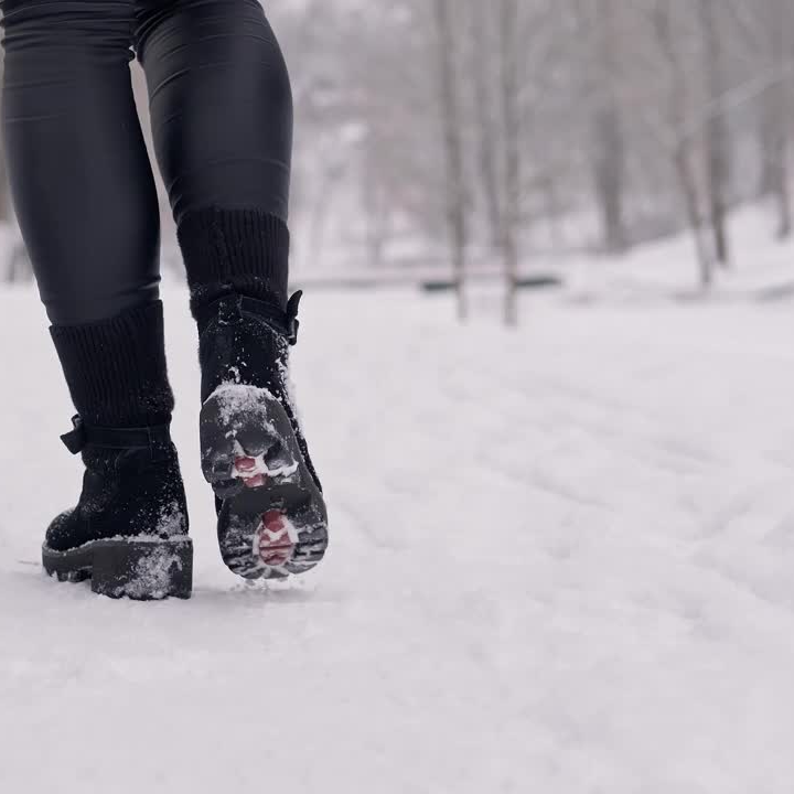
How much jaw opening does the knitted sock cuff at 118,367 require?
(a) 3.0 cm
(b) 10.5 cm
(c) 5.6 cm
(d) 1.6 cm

b

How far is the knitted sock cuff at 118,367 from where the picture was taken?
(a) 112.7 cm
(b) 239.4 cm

a

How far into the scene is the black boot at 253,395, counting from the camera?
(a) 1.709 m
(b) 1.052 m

b

